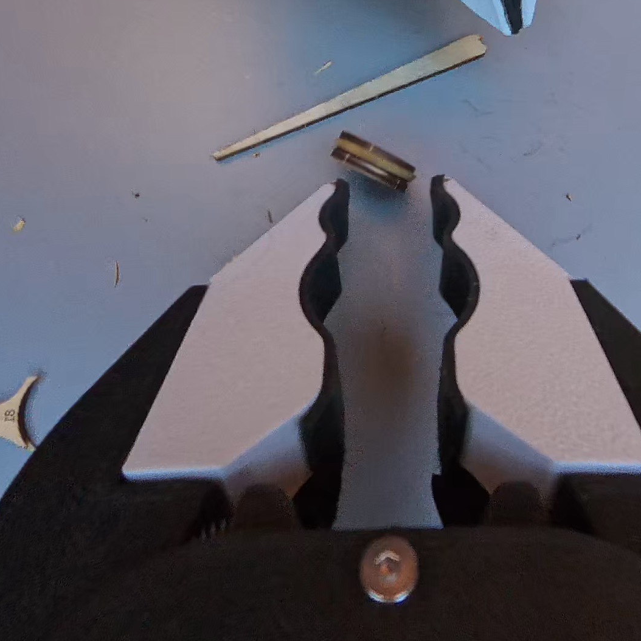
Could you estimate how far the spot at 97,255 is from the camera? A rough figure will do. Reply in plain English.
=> The spot at 97,255 has a depth from the camera of 0.17 m.
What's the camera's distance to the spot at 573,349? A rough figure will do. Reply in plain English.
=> The camera sees the spot at 573,349 at a depth of 0.08 m.
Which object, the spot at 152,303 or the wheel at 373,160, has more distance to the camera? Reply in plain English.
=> Comparing the wheel at 373,160 and the spot at 152,303, the more distant object is the spot at 152,303.
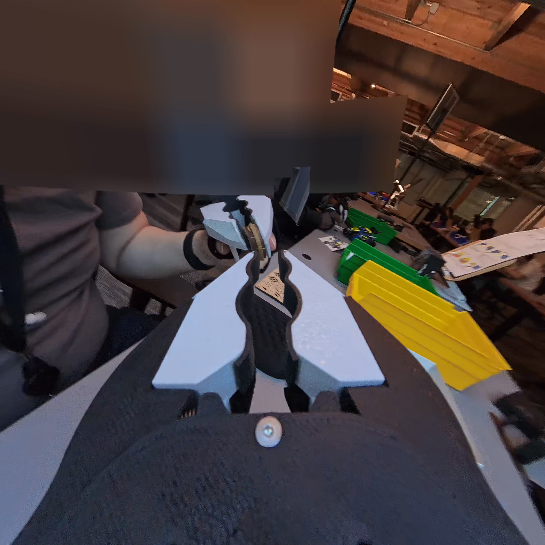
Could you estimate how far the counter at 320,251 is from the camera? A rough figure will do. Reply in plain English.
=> The counter at 320,251 has a depth from the camera of 0.88 m.
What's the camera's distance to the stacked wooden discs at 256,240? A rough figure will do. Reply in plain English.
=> The camera sees the stacked wooden discs at 256,240 at a depth of 0.16 m.
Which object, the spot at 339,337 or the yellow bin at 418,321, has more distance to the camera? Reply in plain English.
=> Comparing the yellow bin at 418,321 and the spot at 339,337, the more distant object is the yellow bin at 418,321.
